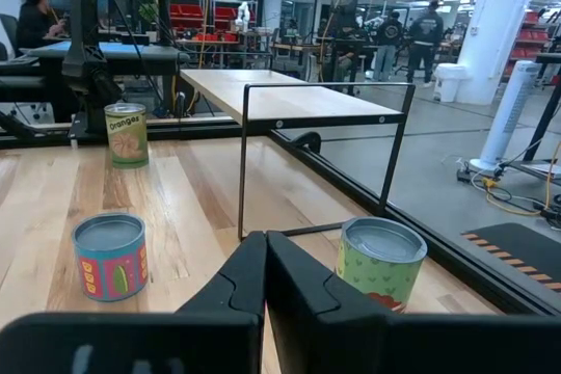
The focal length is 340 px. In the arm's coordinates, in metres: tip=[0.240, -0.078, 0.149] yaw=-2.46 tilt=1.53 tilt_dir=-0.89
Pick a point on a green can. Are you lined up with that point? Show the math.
Green can: at (380, 261)
Where the gripper would land, going straight down: below the image
Offset right in the image ≈ 0.102 m
Offset up in the image ≈ 0.114 m
Image right, in the arm's axes = (cos(yaw), sin(yaw)) = (cos(-2.46), sin(-2.46)) = (-0.777, -0.630)
Image up, in the arm's axes = (-sin(yaw), cos(yaw)) = (0.630, -0.777)
Move = offset right × image right + offset up × image up = 0.102 × (-0.777, -0.630) + 0.114 × (0.630, -0.777) = (-0.007, -0.153) m
New position = tip + move = (0.240, -0.078) + (-0.007, -0.153) = (0.233, -0.231) m
Distance to move = √((-0.007)² + (-0.153)²) = 0.153 m
Lined up (within 0.02 m)? 0.153 ≥ 0.02, so no
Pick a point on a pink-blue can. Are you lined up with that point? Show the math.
Pink-blue can: at (110, 255)
Where the gripper would land, going straight down: below the image
Offset right in the image ≈ -0.114 m
Offset up in the image ≈ 0.149 m
Image right, in the arm's axes = (cos(yaw), sin(yaw)) = (cos(-2.46), sin(-2.46)) = (-0.777, -0.630)
Image up, in the arm's axes = (-sin(yaw), cos(yaw)) = (0.630, -0.777)
Move = offset right × image right + offset up × image up = -0.114 × (-0.777, -0.630) + 0.149 × (0.630, -0.777) = (0.182, -0.044) m
New position = tip + move = (0.240, -0.078) + (0.182, -0.044) = (0.422, -0.122) m
Distance to move = √(0.182² + (-0.044)²) = 0.187 m
Lined up (within 0.02 m)? 0.187 ≥ 0.02, so no
